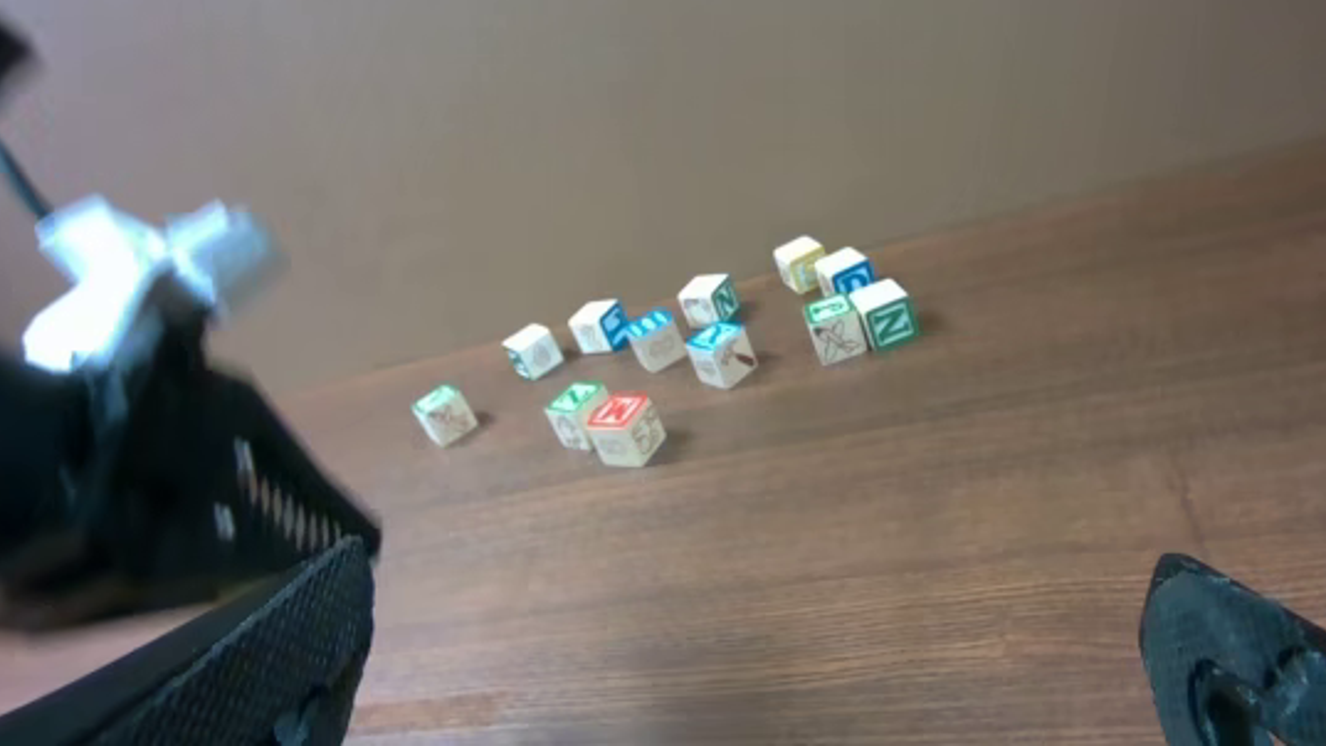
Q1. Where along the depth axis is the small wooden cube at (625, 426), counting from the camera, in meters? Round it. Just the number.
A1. 0.45

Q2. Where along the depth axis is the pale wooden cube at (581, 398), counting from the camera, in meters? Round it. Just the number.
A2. 0.50

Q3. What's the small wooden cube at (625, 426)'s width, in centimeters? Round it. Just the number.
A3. 4

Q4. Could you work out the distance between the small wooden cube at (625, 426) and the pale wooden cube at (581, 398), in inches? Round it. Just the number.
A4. 2

